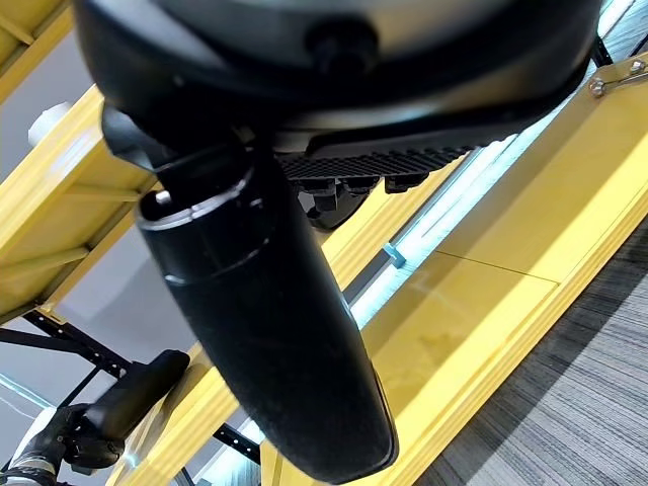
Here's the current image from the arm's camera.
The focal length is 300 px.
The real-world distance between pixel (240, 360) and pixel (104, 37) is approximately 5.8 cm.
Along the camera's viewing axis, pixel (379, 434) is 8.3 cm out.
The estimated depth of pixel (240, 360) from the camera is 6.2 cm.
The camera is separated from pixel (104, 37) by 4.3 cm.
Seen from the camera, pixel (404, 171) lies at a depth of 8.0 cm.
